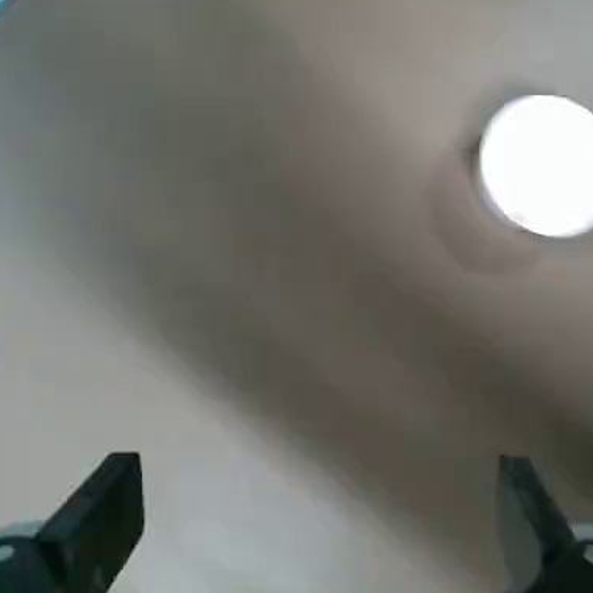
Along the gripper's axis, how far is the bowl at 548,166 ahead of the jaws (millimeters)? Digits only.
390
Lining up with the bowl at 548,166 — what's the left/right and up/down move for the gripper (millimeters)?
169 right, 90 up
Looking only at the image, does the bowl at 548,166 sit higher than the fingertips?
yes
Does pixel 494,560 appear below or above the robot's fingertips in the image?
below
